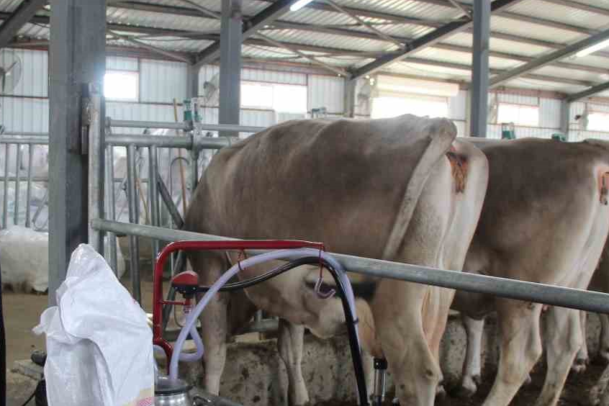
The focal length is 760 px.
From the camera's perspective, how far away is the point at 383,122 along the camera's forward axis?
3934 millimetres

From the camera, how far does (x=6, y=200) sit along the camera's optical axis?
9.63 metres

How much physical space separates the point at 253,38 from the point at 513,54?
9447 mm

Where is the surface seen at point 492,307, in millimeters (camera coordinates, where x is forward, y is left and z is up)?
(4819, -1166, -653)

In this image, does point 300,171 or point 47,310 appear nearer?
point 47,310

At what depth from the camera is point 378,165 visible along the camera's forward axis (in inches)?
147

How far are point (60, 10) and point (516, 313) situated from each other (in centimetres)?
303

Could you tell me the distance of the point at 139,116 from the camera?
2190 cm

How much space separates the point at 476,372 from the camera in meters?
5.59

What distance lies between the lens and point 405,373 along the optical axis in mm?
3573

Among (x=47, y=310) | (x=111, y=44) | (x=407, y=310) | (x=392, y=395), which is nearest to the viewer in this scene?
(x=47, y=310)

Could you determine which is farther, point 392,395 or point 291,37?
point 291,37

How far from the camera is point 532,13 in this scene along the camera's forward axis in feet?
74.5

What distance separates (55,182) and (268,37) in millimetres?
19158

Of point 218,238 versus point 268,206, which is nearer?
point 218,238

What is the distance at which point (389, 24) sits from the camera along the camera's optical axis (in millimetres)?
22518

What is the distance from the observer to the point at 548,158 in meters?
4.60

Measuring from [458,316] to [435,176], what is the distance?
2.55m

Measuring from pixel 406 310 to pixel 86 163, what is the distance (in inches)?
68.1

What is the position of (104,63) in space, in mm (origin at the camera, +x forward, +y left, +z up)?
(3736, 1005, 697)

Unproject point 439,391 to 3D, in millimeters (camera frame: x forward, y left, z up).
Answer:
(5387, -946, -1331)

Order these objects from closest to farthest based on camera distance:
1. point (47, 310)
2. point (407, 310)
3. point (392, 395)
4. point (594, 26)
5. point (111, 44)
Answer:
point (47, 310), point (407, 310), point (392, 395), point (111, 44), point (594, 26)

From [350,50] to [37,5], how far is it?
10371 millimetres
